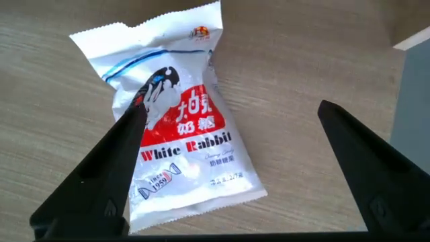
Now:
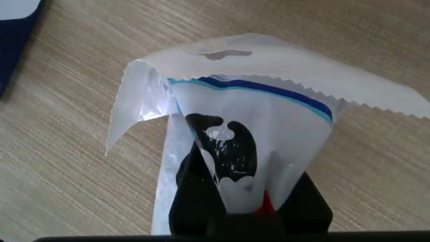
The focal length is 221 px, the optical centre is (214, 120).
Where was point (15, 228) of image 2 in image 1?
out of view
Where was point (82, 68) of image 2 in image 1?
out of view
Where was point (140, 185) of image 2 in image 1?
[51, 162]
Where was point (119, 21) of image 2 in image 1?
[17, 61]
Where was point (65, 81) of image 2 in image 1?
out of view
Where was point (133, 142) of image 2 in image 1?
[41, 135]
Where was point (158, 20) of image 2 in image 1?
[42, 55]
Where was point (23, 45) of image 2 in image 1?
out of view
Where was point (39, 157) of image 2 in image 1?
out of view
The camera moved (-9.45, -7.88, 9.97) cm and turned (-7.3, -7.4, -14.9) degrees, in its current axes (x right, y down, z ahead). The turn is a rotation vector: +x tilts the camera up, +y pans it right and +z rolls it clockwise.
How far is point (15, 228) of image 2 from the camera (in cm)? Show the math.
Match in image 1: out of view, so can't triangulate
Depth ≈ 17.7 cm
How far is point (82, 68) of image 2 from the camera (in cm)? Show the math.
Match in image 1: out of view, so can't triangulate
Depth ≈ 17.0 cm
